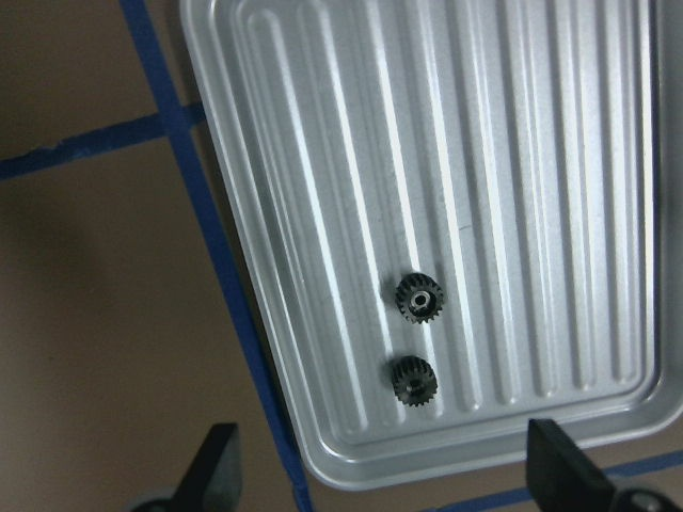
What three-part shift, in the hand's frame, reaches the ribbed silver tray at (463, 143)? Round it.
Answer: 4 cm right, then 10 cm up, then 7 cm forward.
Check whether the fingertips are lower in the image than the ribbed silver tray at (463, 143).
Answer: Yes.
